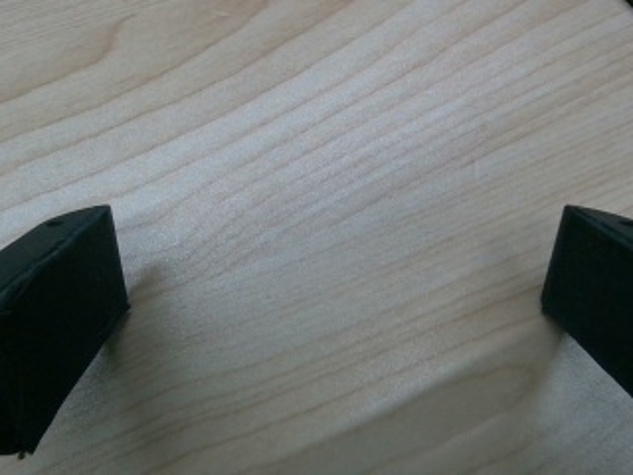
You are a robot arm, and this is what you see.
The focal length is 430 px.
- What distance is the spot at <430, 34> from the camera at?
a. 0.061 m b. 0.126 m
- b. 0.126 m
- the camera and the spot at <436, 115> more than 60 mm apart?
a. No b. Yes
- b. Yes
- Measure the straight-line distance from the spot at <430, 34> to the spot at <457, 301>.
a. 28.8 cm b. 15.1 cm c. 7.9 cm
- c. 7.9 cm
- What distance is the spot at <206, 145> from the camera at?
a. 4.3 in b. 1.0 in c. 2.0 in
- a. 4.3 in
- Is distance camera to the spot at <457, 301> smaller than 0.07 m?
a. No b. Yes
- a. No
